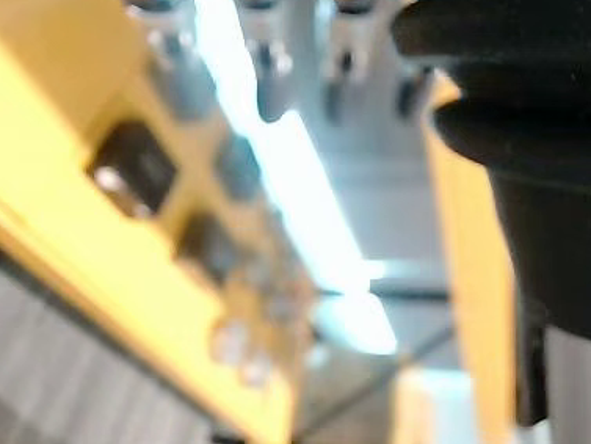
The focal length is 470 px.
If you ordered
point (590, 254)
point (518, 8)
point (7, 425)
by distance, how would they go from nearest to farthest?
point (518, 8) → point (590, 254) → point (7, 425)

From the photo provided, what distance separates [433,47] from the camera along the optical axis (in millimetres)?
68

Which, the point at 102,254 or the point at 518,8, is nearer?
the point at 518,8

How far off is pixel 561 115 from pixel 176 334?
776 mm

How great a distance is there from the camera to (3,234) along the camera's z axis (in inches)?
19.95

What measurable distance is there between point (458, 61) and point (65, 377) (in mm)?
918

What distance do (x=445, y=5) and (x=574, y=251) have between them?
5.1 cm

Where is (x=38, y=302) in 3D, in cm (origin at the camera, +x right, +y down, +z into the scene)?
(-42.3, 13.2, 77.6)

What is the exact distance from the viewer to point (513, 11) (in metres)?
0.056

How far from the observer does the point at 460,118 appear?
0.257 ft

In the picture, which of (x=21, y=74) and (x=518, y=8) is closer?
(x=518, y=8)

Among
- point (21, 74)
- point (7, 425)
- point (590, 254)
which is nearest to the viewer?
point (590, 254)

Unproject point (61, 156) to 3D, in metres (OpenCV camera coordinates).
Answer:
(-0.282, -0.080, 0.567)

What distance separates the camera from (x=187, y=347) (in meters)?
0.810

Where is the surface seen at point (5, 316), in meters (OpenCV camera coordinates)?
(-0.445, 0.144, 0.722)

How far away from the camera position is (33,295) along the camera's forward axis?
766mm

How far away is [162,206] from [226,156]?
0.874ft

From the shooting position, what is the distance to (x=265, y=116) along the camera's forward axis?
0.139 m

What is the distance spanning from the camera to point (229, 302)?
93.5 centimetres

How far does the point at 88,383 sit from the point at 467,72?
961mm

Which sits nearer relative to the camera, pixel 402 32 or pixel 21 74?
pixel 402 32

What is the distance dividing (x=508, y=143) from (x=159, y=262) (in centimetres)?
71.5

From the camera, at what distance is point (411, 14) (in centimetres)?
6.9
